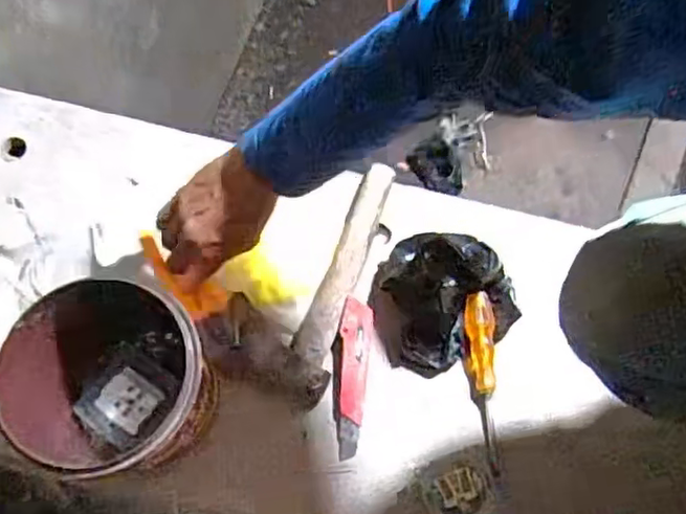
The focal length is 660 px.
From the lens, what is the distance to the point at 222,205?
1.952 ft

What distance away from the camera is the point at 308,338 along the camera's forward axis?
0.71 meters

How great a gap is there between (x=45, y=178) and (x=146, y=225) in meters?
0.14

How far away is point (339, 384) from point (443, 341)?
12.0cm

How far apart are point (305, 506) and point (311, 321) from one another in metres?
0.19

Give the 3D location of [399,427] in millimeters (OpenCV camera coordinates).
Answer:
(60, 180, 689)

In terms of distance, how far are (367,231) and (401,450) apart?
246mm

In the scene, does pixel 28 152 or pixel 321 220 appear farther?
pixel 28 152

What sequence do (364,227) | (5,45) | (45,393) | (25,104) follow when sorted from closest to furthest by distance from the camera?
(45,393)
(364,227)
(25,104)
(5,45)

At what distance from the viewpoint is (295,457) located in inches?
26.76

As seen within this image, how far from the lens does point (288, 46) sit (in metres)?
2.79

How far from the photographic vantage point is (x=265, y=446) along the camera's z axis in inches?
26.98

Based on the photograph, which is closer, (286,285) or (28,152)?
(286,285)

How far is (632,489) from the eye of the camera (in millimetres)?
637

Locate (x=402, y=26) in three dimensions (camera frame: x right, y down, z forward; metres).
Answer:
(0.040, -0.153, 0.443)

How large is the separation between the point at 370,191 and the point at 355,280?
104 mm

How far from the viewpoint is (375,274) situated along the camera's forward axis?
0.74m

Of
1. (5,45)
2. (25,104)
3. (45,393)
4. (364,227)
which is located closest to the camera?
(45,393)

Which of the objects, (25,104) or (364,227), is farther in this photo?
(25,104)

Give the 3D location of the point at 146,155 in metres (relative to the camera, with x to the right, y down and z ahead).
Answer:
(-0.231, -0.120, 0.800)

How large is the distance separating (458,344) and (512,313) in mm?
68

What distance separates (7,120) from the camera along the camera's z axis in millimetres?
822

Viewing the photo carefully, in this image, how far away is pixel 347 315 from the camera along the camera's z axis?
2.327 ft
